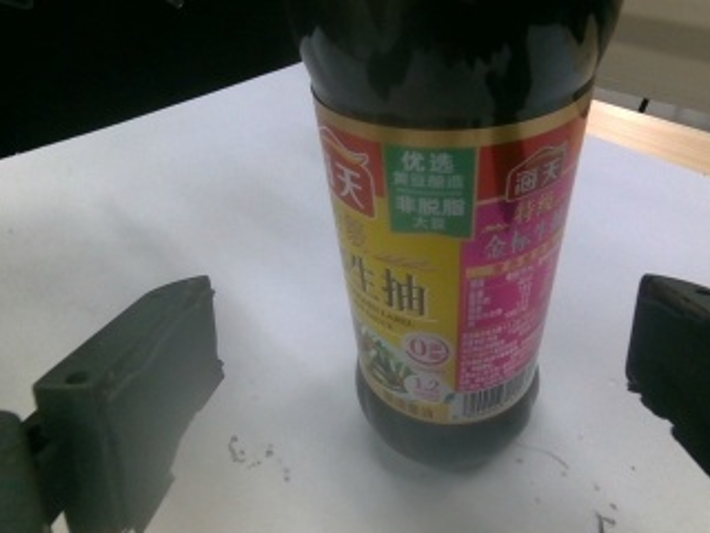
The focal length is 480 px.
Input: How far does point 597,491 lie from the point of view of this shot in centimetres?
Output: 15.6cm
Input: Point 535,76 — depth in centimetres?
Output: 7.7cm
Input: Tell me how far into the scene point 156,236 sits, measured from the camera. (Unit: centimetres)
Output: 29.6cm
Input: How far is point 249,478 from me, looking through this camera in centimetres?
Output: 17.5cm
